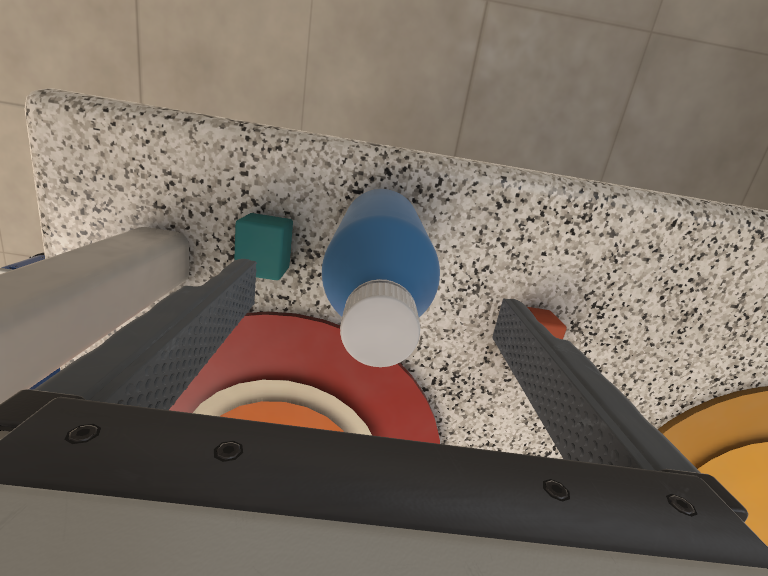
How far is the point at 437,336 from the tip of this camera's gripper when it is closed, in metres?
0.206

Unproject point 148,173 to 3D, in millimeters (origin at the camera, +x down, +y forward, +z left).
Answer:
(-101, 345, 207)

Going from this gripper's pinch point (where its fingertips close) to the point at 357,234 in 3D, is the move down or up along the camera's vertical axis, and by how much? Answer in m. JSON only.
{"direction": "up", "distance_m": 0.034}

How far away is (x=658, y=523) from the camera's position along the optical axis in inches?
2.66

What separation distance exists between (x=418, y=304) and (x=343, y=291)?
3.8 cm

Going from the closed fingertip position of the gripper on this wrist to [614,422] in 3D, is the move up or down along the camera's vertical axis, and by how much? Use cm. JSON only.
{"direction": "down", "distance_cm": 3.2}

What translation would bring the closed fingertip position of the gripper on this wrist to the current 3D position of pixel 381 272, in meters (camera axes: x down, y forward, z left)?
(-0.014, -0.027, -0.002)

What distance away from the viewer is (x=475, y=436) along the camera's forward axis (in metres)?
0.445

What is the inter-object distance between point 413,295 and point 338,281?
39 millimetres

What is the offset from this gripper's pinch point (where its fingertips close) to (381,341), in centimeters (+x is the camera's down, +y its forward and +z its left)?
(1.5, -5.1, -0.2)

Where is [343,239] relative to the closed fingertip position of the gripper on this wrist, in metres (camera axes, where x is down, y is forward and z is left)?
(-0.032, -0.001, 0.019)

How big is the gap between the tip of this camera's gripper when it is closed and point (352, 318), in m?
0.056

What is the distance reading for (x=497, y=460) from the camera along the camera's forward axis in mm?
76

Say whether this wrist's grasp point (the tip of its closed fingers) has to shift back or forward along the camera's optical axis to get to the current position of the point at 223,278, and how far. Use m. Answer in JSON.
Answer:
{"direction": "back", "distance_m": 0.040}

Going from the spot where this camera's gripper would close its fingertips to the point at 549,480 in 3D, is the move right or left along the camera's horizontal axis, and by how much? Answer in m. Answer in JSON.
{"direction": "right", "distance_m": 0.033}

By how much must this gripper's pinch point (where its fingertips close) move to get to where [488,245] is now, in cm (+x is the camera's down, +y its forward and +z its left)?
(-4.7, 16.1, -10.1)

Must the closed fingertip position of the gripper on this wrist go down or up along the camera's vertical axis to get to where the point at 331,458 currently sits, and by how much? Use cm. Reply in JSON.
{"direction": "down", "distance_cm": 2.3}

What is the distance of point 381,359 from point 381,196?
0.166 m

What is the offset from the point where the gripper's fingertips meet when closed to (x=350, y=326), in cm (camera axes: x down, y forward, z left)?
(0.8, -5.4, 1.0)

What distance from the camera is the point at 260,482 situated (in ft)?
0.205
